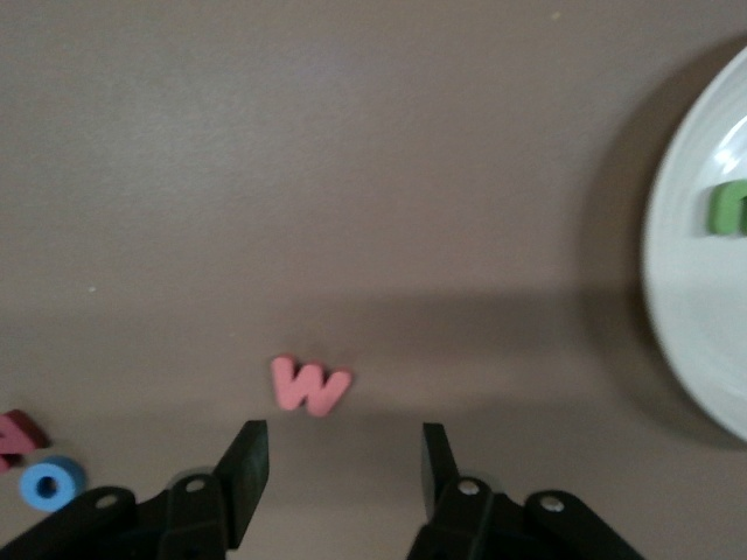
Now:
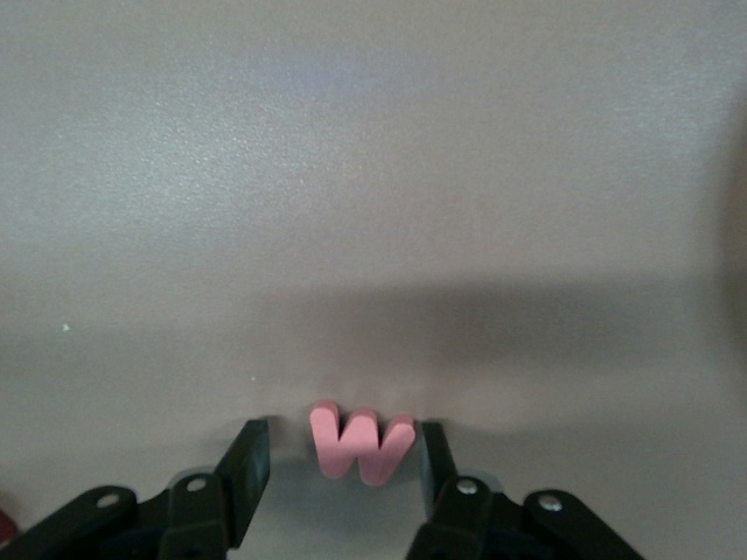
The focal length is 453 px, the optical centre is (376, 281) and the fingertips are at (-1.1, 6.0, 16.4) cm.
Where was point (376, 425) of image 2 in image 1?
[322, 372]
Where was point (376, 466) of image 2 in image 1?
[319, 401]
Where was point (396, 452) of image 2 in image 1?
[335, 392]
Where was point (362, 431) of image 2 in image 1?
[311, 376]
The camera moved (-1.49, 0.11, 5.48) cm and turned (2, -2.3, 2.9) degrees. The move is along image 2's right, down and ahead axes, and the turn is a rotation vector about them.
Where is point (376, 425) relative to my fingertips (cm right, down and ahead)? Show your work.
Match in image 1: (322, 372)
Lens distortion: small
With the camera's turn undone = (322, 372) rotated by (-2, 2.3, -2.9) degrees = (345, 390)
Disparity in y = 390 - 425 = -35 px
Pixels from centre = 390 - 281 = 109 px
Depth = (focal length * move down - pixels from centre * move ahead) / disparity = (453 * 0.11 - 109 * 5.48) / (-35) = (49.83 - 597.32) / (-35) = -547.49 / (-35) = 15.6 cm
Right of the camera = (x - centre x) * depth / focal length = (376 - 376) * 15.6 / 453 = 0.0 cm
Down from the camera = (y - centre y) * depth / focal length = (425 - 281) * 15.6 / 453 = 5.0 cm
From the fingertips = (right, down, depth) - fingertips = (0.0, 5.0, 15.6) - (-1.1, 6.0, 16.4) = (1.1, -1.0, -0.8) cm
Would closing now pinch that exact spot? maybe
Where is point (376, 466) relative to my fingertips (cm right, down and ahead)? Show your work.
Match in image 1: (319, 401)
Lens distortion: small
With the camera's turn undone = (319, 401) rotated by (-2, 2.3, -2.9) degrees = (343, 420)
Disparity in y = 420 - 466 = -46 px
Pixels from centre = 420 - 281 = 139 px
Depth = (focal length * move down - pixels from centre * move ahead) / disparity = (453 * 0.11 - 139 * 5.48) / (-46) = (49.83 - 761.72) / (-46) = -711.89 / (-46) = 15.5 cm
Right of the camera = (x - centre x) * depth / focal length = (376 - 376) * 15.5 / 453 = 0.0 cm
Down from the camera = (y - centre y) * depth / focal length = (466 - 281) * 15.5 / 453 = 6.3 cm
From the fingertips = (right, down, depth) - fingertips = (0.0, 6.3, 15.5) - (-1.1, 6.0, 16.4) = (1.1, 0.3, -0.9) cm
Would closing now pinch that exact spot? yes
